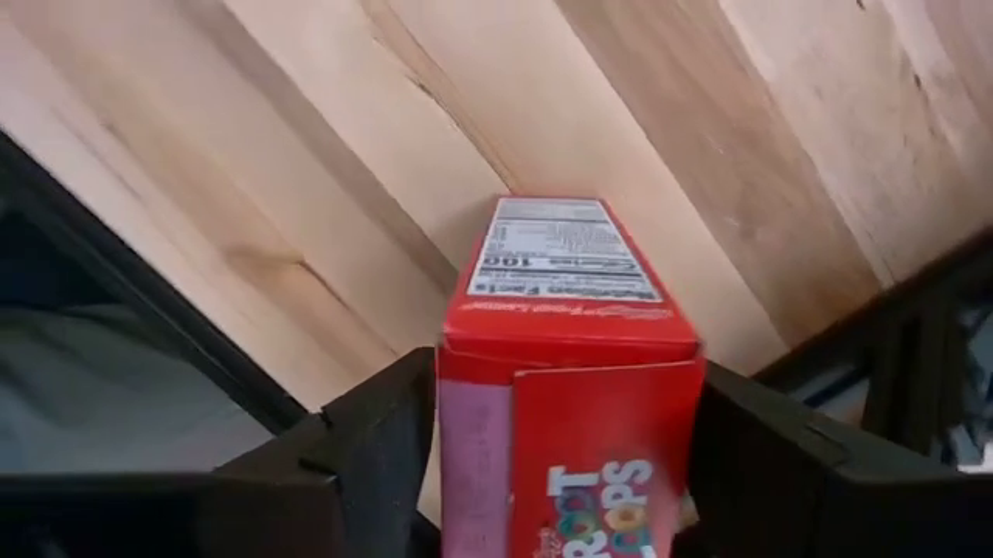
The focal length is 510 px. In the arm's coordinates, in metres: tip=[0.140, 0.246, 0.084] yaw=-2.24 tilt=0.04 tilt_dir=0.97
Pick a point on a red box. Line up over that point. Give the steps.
Red box: pixel (570, 358)
Spot straight below the gripper: (556, 366)
Offset right in the picture ≈ 0.002 m
Offset up in the picture ≈ 0.015 m
Picture right, in the arm's axes = (cos(yaw), sin(yaw)) = (cos(-2.24), sin(-2.24)) = (-0.620, -0.784)
Picture up, in the arm's axes = (-sin(yaw), cos(yaw)) = (0.784, -0.620)
Move = offset right · picture right + offset up · picture up = 0.002 · (-0.620, -0.784) + 0.015 · (0.784, -0.620) = (0.011, -0.011) m
New position = tip + move = (0.140, 0.246) + (0.011, -0.011) = (0.151, 0.235) m
Length of the move = √(0.011² + (-0.011)²) = 0.016 m
Lined up before moving (within 0.02 m)? 0.016 < 0.02, so yes
